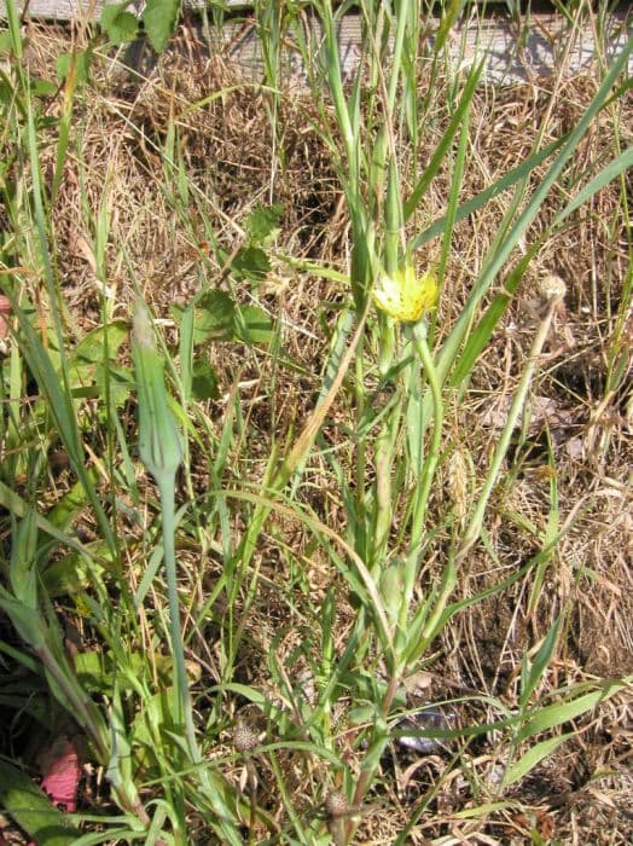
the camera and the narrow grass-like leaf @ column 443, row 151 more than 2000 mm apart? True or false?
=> false
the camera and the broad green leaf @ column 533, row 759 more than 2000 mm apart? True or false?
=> false
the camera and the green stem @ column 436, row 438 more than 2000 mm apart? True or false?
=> false
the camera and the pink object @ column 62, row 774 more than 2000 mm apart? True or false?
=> false
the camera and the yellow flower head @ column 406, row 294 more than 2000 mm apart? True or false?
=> false
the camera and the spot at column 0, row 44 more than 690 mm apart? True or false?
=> true
